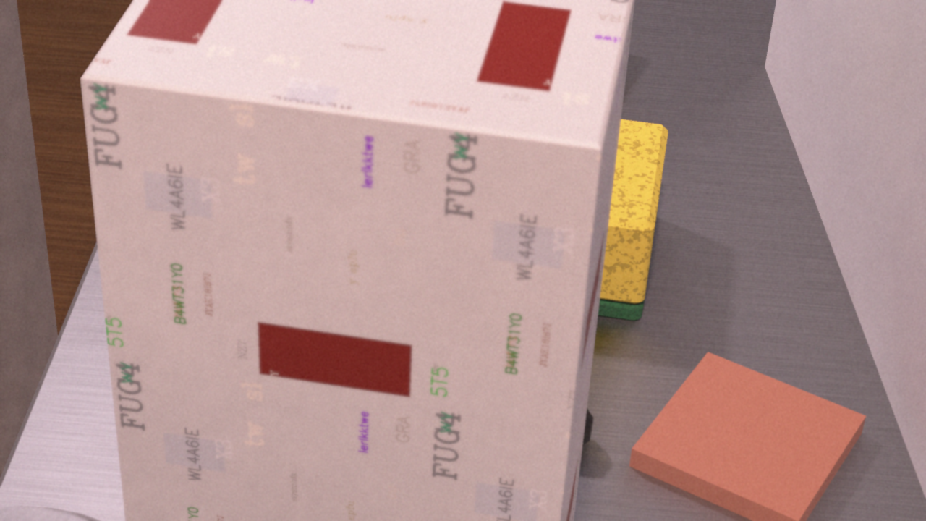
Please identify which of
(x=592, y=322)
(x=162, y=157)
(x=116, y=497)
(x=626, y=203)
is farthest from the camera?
(x=626, y=203)

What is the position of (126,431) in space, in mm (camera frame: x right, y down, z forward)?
(-75, 38, 396)

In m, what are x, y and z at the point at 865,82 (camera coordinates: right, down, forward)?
(0.127, -0.056, 0.560)

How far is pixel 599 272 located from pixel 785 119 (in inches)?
10.72

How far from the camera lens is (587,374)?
16.86 inches

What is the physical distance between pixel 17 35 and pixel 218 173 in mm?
816

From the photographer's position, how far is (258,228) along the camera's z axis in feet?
1.17

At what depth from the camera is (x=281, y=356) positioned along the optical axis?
1.229ft

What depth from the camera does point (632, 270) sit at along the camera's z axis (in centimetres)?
54.9

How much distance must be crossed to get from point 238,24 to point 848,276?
284 mm

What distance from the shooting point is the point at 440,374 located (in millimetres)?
370

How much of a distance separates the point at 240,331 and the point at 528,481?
0.230 feet

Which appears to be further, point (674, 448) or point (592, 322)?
point (674, 448)

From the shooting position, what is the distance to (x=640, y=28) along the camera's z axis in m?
0.71

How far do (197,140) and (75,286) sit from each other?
157.1 centimetres

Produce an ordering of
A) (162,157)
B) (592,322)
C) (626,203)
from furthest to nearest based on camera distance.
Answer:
(626,203) → (592,322) → (162,157)

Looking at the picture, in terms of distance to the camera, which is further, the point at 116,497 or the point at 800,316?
the point at 800,316

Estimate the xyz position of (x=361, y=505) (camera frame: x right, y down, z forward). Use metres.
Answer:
(-0.023, 0.055, 0.397)

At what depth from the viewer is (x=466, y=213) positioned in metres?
0.34

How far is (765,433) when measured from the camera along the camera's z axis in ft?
1.68

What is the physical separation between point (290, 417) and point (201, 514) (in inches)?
1.61

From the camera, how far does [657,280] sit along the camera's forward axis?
0.58 metres
